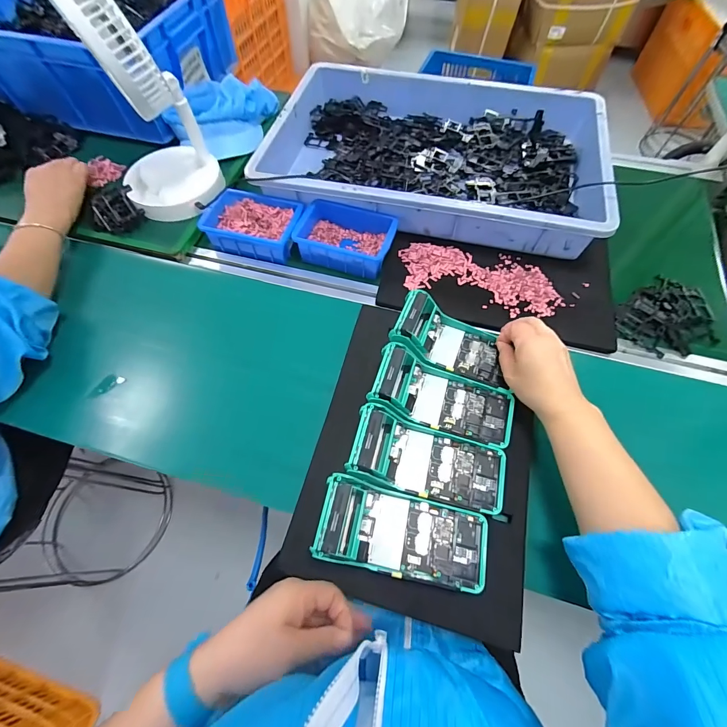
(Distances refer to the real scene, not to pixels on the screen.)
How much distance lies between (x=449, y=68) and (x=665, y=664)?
1.892m

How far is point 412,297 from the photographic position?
43.8 centimetres

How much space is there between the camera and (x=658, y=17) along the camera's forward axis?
1717 millimetres

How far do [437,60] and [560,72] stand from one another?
2.347ft

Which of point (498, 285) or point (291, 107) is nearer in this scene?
point (498, 285)

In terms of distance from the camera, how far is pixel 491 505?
369mm

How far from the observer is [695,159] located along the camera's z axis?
66.9cm

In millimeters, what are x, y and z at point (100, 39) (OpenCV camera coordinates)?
(-278, -342, 363)

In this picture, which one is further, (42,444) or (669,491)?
(42,444)

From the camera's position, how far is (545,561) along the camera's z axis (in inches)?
14.06

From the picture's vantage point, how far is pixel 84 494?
1.072m

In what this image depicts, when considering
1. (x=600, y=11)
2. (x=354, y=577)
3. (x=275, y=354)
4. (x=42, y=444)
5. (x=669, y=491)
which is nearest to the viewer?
(x=354, y=577)

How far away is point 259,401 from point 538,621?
0.623 metres

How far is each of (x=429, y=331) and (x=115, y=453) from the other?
548 millimetres

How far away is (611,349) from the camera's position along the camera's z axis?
470 mm

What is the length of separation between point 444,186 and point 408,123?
7.26 inches

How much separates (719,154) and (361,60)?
3.648 feet

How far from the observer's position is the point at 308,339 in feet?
2.690

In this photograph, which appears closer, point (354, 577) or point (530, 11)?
point (354, 577)

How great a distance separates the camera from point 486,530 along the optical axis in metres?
0.356

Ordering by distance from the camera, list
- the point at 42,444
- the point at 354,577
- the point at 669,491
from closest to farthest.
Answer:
the point at 354,577, the point at 669,491, the point at 42,444

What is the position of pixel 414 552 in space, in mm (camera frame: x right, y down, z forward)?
(52, 193, 350)

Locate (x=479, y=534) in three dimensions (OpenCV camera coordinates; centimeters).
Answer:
(12.0, 17.7, 35.6)
